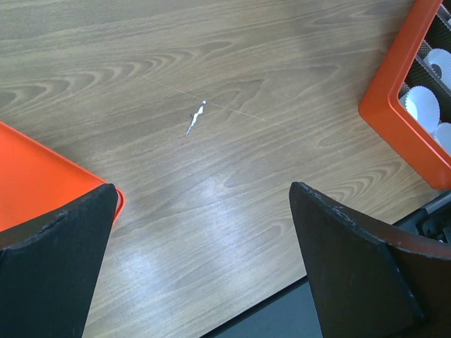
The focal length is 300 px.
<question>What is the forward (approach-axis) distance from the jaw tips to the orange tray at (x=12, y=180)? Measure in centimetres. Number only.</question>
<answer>7.7</answer>
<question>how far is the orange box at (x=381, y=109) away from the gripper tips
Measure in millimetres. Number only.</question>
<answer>367</answer>
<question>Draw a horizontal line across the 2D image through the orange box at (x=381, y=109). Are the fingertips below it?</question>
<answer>yes</answer>
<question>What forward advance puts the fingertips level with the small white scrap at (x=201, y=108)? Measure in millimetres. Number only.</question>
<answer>187</answer>
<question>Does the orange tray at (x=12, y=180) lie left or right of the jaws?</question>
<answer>left</answer>
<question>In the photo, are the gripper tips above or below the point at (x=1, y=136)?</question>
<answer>below</answer>
